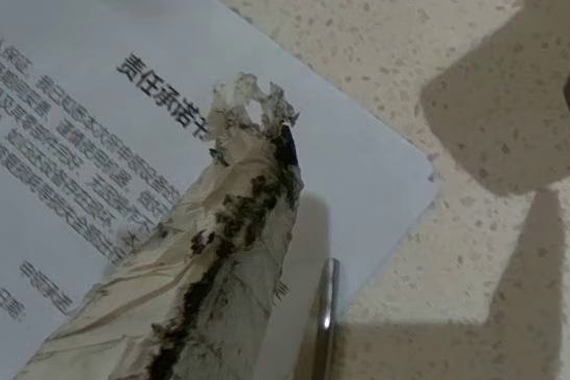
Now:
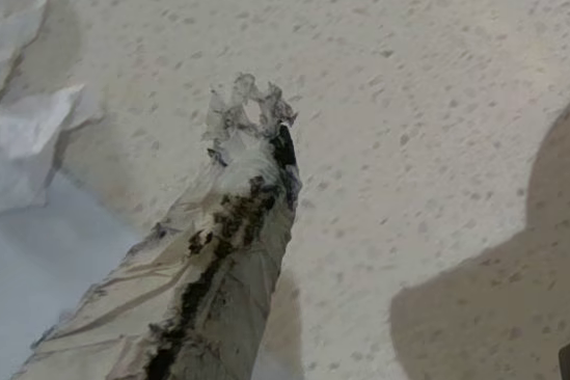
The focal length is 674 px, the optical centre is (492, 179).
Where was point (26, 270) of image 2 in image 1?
[103, 10]
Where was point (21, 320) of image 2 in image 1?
[105, 50]
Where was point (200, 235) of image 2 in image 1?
on the gripper
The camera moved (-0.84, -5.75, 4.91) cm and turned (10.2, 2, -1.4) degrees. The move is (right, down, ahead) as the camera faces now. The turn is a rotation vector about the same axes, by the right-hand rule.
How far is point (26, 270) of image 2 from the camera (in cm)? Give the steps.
In image 1: (103, 10)
Lens distortion: too large to triangulate
Estimated depth: about 23.6 cm
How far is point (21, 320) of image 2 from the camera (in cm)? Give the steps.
In image 1: (105, 50)
Lens distortion: too large to triangulate
Estimated depth: about 23.1 cm
